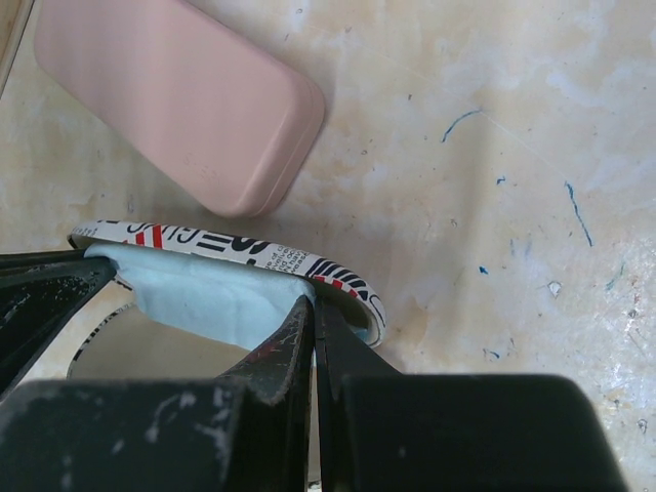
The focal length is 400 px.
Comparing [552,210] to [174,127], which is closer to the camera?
[552,210]

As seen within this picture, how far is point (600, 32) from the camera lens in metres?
0.14

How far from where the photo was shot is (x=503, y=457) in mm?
30

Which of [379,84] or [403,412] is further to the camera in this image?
[379,84]

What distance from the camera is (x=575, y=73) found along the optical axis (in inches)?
5.48

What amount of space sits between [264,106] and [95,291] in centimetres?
12.1

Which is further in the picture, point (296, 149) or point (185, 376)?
point (185, 376)

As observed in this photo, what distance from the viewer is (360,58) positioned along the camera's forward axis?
17.0cm

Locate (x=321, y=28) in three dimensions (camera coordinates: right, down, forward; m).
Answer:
(-0.003, -0.097, 0.176)

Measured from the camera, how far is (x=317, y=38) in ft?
0.58

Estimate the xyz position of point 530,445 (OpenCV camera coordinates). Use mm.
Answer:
(16, 15, 31)

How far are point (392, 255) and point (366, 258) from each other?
0.01 meters

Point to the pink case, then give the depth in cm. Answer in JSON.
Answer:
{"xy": [175, 97], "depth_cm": 17.5}

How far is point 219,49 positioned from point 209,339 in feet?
0.45

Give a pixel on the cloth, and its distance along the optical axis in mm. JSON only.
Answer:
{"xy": [206, 292], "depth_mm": 188}

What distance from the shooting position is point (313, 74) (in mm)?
180

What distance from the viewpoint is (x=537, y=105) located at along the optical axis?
0.476ft

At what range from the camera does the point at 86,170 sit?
249 mm

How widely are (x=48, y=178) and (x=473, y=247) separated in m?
0.27
